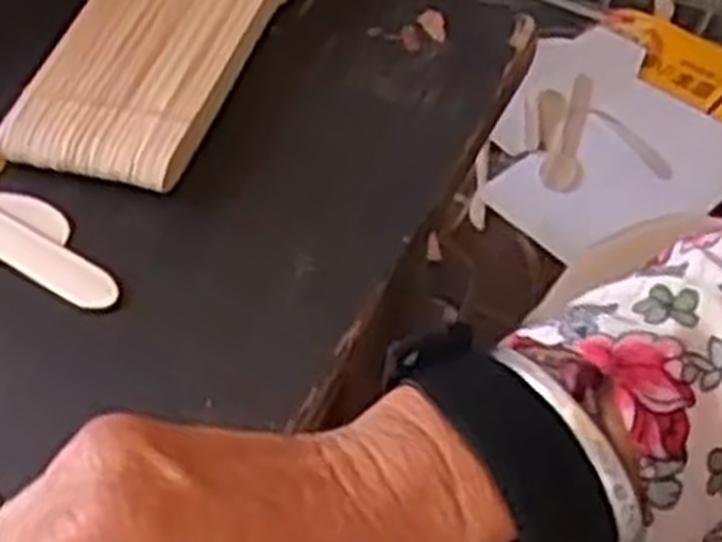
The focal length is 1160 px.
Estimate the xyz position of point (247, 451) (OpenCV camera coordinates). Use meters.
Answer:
(-0.024, 0.038, 0.248)

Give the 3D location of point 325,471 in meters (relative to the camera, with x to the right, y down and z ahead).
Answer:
(-0.008, 0.043, 0.248)

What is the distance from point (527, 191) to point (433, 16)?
52.7 centimetres

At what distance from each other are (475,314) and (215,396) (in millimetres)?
559

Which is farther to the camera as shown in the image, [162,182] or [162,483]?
[162,182]

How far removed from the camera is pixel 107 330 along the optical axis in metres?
0.385

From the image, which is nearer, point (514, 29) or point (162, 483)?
point (162, 483)

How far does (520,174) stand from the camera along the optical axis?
1.019 metres

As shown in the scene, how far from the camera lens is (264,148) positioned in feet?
1.445

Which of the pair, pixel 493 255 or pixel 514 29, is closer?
pixel 514 29

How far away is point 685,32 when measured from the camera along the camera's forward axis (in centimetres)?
114.6

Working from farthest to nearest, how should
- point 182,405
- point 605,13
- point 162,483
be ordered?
1. point 605,13
2. point 182,405
3. point 162,483

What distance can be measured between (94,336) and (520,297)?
58.8 cm

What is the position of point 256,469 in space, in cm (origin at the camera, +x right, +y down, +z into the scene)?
(-2.2, 4.1, 24.3)

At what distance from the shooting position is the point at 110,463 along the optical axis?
0.231m

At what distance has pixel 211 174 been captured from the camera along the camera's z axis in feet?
1.410

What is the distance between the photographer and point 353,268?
40.1 cm

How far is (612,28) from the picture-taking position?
116.5 cm

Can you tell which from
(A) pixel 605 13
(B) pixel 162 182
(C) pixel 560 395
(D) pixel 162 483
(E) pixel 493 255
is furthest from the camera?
(A) pixel 605 13

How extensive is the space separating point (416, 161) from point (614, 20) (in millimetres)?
809

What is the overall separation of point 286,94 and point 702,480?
0.250 metres

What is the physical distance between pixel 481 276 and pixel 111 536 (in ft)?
2.426

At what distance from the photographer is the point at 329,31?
49.0 cm
